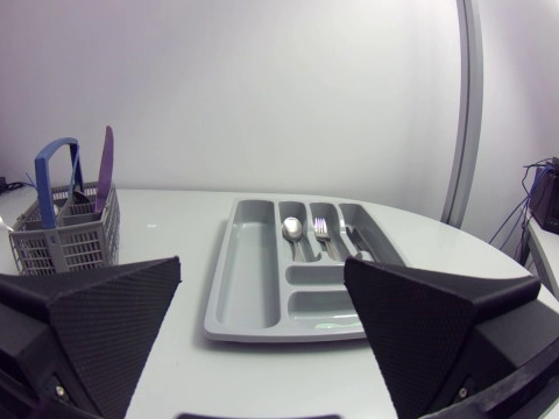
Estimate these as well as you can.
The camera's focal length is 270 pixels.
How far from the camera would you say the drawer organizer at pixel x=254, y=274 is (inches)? 16.1 in.
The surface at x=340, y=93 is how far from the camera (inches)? 28.8 in.
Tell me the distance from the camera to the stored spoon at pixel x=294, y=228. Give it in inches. 21.0 in.
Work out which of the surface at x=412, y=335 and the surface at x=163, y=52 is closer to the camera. The surface at x=412, y=335.
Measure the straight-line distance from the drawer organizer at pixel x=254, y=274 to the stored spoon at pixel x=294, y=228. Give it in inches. 6.2 in.
